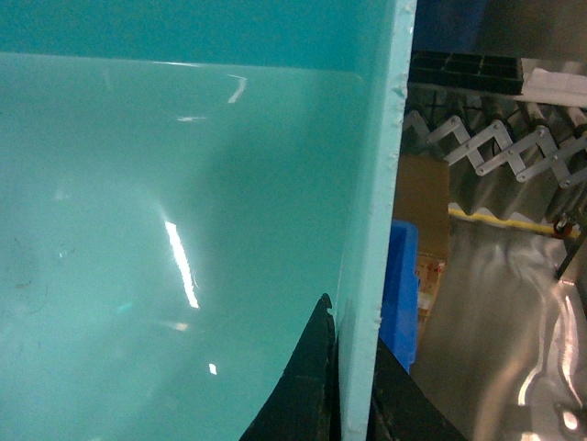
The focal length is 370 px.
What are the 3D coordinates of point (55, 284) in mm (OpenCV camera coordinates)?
(-120, 27, 181)

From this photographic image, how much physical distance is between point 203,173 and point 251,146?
27mm

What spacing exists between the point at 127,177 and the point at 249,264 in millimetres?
76

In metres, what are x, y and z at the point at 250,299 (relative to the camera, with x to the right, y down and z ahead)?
(-0.022, 0.032, 0.166)

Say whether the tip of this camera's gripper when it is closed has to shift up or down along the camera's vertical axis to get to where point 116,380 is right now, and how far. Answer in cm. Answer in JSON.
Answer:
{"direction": "down", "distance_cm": 4.7}

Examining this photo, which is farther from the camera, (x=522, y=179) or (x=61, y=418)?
(x=522, y=179)

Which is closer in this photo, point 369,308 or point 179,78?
point 369,308

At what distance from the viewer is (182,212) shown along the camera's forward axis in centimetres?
17.7

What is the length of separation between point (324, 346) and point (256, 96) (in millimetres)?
129

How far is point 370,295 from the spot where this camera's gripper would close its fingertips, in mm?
34

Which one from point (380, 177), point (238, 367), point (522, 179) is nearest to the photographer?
point (380, 177)

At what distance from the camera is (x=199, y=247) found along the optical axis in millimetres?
173

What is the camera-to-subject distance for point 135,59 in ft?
0.587

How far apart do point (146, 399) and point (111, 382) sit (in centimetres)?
1.9

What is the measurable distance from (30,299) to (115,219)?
5.8 centimetres

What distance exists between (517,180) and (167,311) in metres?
1.087

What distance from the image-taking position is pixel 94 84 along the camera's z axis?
0.603ft

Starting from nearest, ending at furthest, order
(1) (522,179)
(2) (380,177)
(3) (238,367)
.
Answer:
(2) (380,177) → (3) (238,367) → (1) (522,179)

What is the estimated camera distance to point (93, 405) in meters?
0.168

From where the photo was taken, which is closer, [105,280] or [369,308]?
[369,308]

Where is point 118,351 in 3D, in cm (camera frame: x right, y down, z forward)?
(-8.4, 5.7, 17.1)

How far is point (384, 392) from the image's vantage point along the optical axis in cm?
6.7

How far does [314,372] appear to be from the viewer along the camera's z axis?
0.071 m

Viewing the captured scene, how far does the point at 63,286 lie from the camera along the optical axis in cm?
18.0

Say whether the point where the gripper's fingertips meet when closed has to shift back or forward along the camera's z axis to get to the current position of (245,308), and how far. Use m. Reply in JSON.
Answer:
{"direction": "forward", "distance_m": 0.065}

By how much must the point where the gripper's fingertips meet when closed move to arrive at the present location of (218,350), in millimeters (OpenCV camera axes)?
(-45, 31, 63)

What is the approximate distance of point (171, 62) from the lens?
0.176m
